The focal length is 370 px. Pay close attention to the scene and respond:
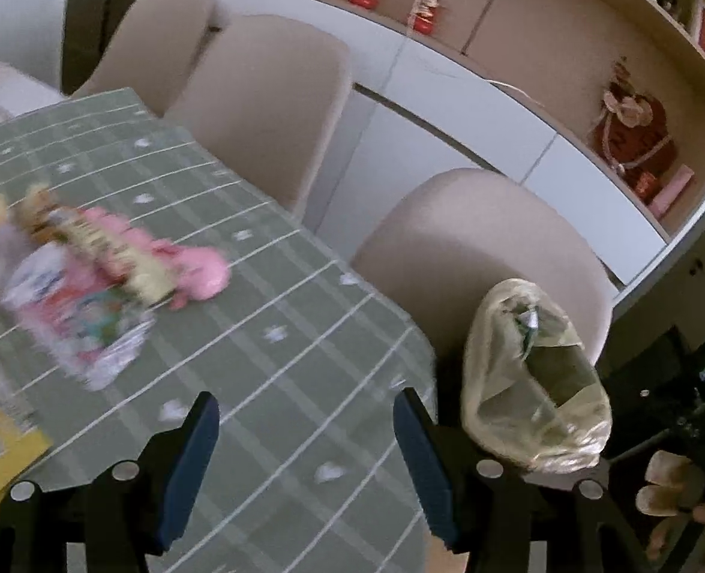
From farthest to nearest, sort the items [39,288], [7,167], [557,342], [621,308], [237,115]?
[621,308] > [237,115] > [557,342] > [7,167] > [39,288]

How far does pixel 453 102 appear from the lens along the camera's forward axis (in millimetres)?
786

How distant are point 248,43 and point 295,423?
33.09 inches

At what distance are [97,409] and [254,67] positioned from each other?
2.639 ft

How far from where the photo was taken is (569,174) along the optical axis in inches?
29.49

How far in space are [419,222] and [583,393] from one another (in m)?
0.301

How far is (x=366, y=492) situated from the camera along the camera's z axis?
0.219 m

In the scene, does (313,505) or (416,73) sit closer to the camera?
(313,505)

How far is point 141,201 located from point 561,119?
1.125 meters

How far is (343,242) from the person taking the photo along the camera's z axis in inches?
45.09

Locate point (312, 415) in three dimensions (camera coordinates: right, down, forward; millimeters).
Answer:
(-26, 88, 241)

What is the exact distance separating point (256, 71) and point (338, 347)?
72.8cm

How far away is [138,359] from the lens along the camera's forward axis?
8.24 inches

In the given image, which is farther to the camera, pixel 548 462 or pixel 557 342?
pixel 557 342

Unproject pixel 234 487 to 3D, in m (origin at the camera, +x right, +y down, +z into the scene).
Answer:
(-0.067, 0.119, 0.187)

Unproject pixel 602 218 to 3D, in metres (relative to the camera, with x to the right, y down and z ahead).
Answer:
(0.632, -0.179, 0.760)

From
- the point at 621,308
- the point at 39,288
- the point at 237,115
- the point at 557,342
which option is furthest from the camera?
the point at 621,308

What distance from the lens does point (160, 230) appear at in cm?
28.7

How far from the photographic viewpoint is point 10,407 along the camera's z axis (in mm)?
143

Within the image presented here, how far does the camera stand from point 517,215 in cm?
42.3

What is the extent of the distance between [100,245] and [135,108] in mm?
327

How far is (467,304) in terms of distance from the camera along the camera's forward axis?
0.450m
